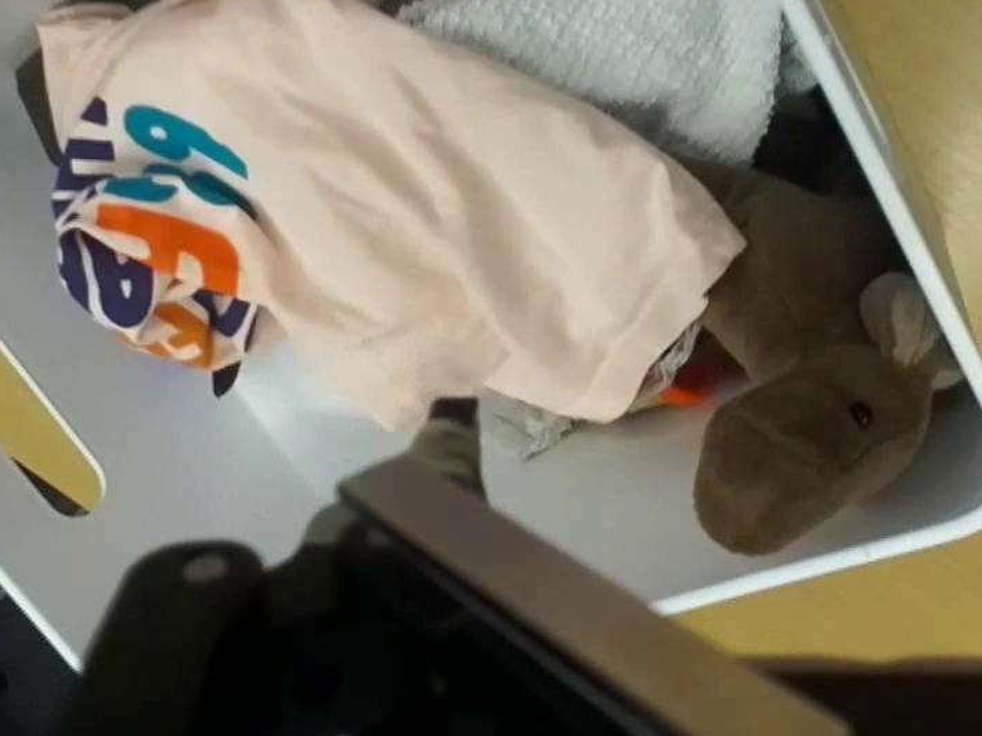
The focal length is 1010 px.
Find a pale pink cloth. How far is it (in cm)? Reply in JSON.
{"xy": [482, 244], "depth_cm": 35.2}
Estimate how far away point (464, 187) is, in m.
0.342
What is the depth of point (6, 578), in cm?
41.4
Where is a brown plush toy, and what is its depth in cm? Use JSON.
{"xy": [819, 320], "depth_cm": 30.4}
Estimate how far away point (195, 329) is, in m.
0.406
